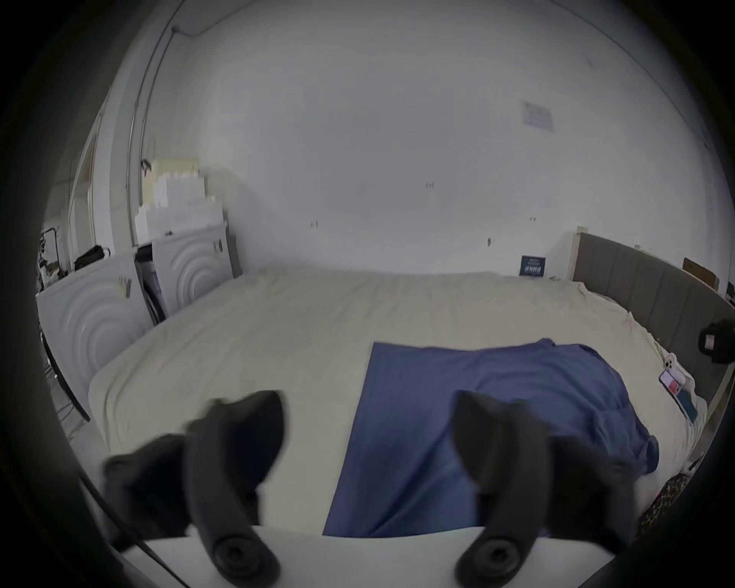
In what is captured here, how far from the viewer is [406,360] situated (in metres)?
0.47

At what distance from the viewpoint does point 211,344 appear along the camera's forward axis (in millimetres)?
524

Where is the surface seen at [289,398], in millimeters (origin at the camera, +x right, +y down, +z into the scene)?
(-155, 204, 376)

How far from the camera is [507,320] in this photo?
0.60 meters

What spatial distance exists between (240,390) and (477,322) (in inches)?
25.99

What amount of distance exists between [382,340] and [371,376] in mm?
131

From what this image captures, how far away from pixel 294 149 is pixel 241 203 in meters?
0.51

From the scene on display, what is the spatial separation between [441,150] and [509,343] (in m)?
0.96

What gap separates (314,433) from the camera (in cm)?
30.9

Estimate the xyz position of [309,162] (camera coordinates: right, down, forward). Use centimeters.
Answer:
(-33.3, -74.7, 105.0)

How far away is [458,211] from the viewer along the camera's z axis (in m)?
1.02

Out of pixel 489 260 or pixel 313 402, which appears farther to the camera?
pixel 489 260

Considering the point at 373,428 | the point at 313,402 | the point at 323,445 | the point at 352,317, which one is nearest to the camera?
the point at 323,445

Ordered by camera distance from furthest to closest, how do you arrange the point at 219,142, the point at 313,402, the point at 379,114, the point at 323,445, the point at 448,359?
the point at 219,142 → the point at 379,114 → the point at 448,359 → the point at 313,402 → the point at 323,445

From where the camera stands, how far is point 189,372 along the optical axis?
410 mm

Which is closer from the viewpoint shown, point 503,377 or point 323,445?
point 323,445

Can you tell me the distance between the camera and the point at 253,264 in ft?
4.50

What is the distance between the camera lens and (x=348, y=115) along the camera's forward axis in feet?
2.98

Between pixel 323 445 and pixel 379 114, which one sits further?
pixel 379 114

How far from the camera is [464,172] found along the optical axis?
36.70 inches

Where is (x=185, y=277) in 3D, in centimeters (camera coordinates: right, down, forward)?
(-96.0, -9.1, 87.0)

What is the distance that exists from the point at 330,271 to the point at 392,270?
13.42 inches
